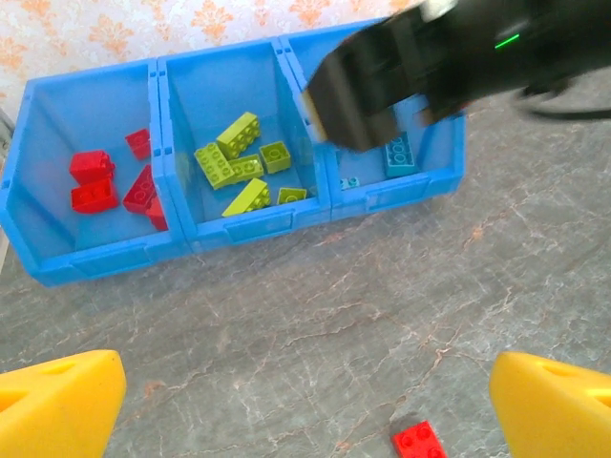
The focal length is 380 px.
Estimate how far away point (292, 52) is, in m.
0.454
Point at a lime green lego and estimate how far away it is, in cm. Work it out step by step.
Location: (241, 134)
Edges: (231, 126), (248, 145)
Size in the image = √((248 - 231)² + (145 - 126)²) = 25 px
True size ≈ 3.3 cm
Distance = focal length · true size / size in the image = 380 · 3.3 / 25 = 50.2 cm
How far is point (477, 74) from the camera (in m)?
0.197
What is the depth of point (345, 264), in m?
0.413
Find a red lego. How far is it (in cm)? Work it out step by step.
Location: (90, 166)
Edges: (88, 152), (95, 181)
Size in the image = √((95 - 88)² + (181 - 152)²) = 30 px
True size ≈ 3.9 cm
Distance = focal length · true size / size in the image = 380 · 3.9 / 30 = 49.4 cm
